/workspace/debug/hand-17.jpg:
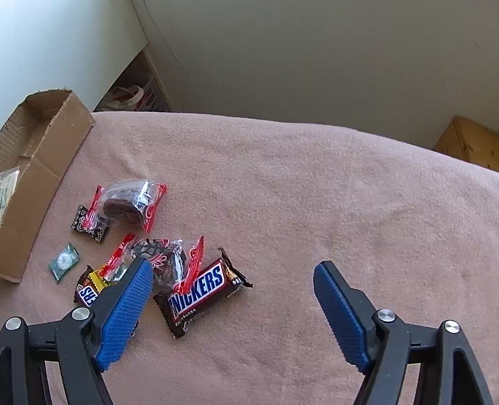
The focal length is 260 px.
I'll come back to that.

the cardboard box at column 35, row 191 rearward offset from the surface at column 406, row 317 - 5 centimetres
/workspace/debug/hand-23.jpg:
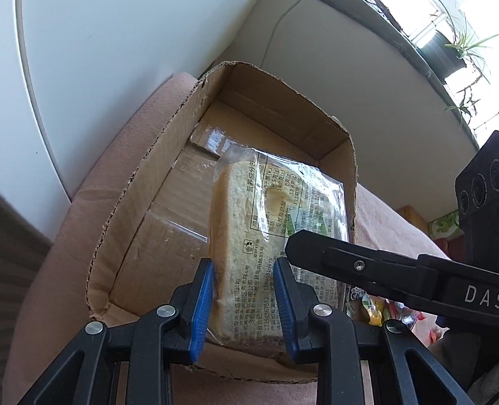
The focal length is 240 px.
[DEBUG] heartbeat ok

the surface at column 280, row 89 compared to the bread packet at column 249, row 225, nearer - The bread packet at column 249, row 225
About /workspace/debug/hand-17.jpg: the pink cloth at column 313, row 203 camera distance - 22 centimetres
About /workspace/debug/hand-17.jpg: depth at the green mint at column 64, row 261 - 21 centimetres
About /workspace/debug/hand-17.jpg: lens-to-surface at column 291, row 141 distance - 25 centimetres
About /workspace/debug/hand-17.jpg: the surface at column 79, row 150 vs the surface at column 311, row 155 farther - The surface at column 79, row 150
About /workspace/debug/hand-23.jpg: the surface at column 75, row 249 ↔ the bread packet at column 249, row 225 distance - 13 centimetres
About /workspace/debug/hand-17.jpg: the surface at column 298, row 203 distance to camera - 22 centimetres
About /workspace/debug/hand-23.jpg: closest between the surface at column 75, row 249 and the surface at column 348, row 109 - The surface at column 75, row 249
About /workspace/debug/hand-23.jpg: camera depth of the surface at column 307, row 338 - 7 centimetres
